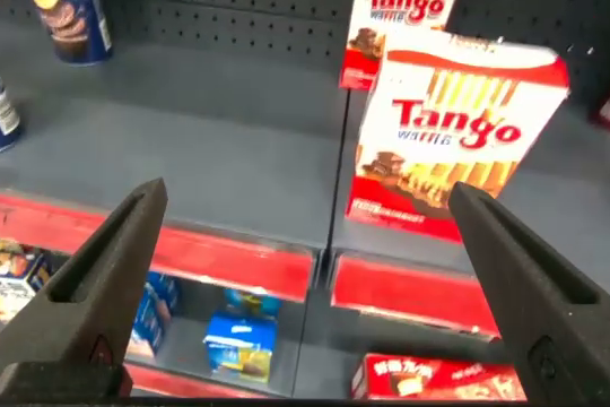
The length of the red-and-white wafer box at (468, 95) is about 15 cm.
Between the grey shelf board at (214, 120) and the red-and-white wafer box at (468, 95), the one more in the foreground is the red-and-white wafer box.
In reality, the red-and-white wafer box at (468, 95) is 10 cm wide.
